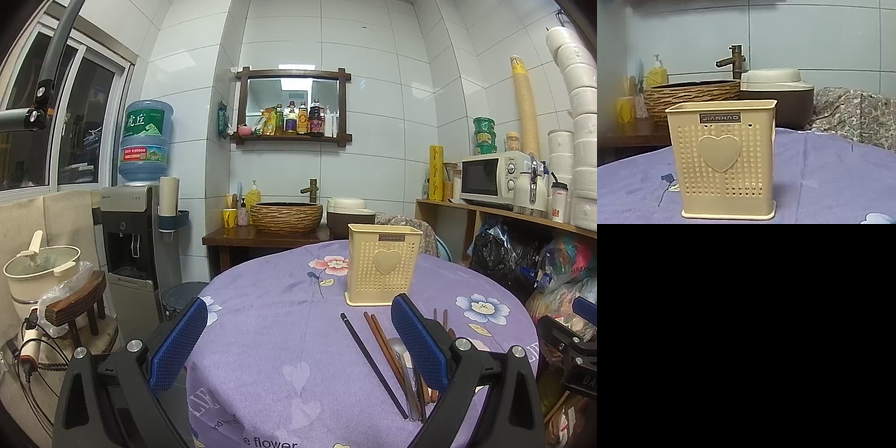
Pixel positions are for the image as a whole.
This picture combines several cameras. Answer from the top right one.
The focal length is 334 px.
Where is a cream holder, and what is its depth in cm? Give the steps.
Pixel: (722, 158)
Edges: (675, 160), (772, 160)
Size in the image = 772 − 675 = 97 px
Actual size ≈ 13.0 cm
Depth = focal length × actual size / size in the image = 334 × 13.0 / 97 = 44.8 cm
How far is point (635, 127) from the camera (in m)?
1.15
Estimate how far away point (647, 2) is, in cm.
132.9
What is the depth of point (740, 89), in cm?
103.2
